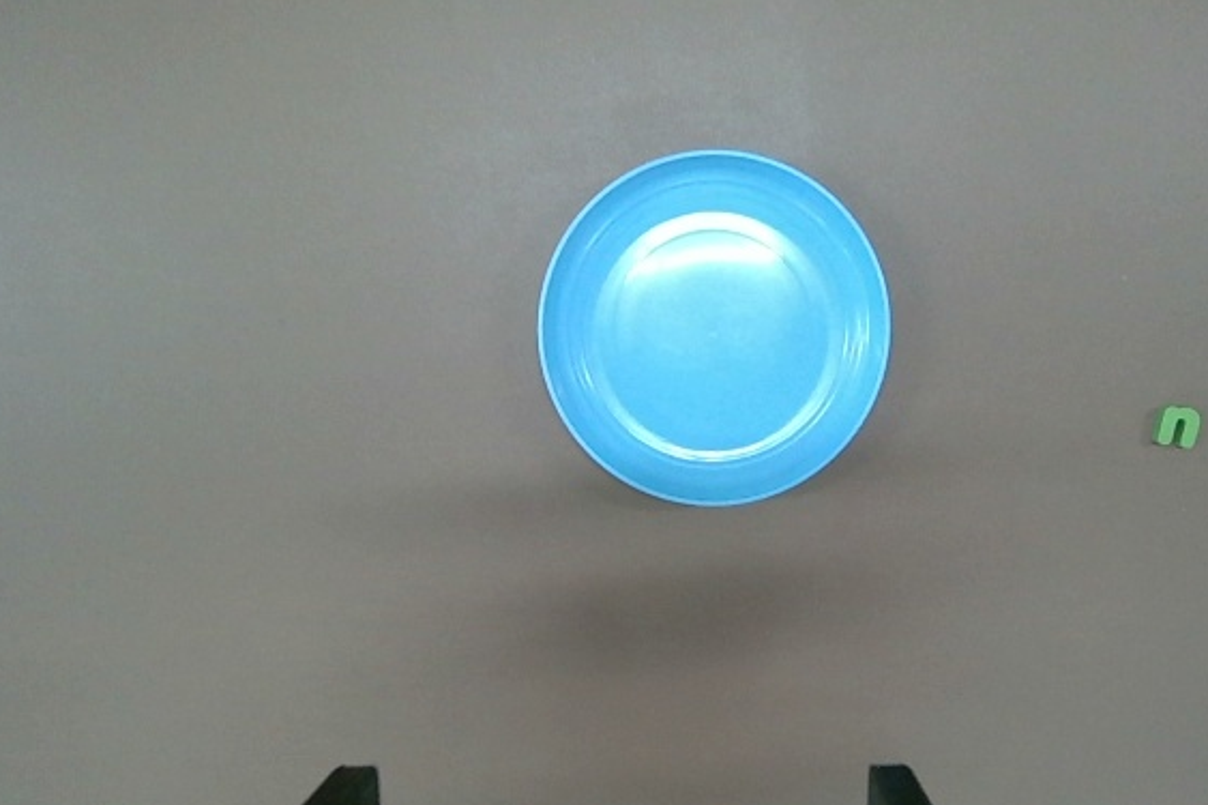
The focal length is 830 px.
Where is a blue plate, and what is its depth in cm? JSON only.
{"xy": [717, 314], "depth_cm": 48.4}
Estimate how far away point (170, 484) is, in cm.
50.5
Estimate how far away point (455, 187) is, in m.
0.47
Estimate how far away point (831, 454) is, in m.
0.48
